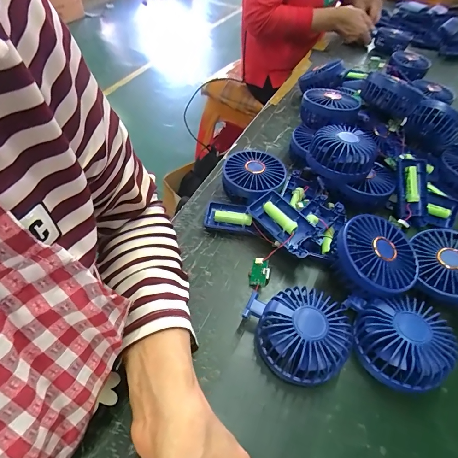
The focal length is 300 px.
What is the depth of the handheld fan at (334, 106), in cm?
47.9
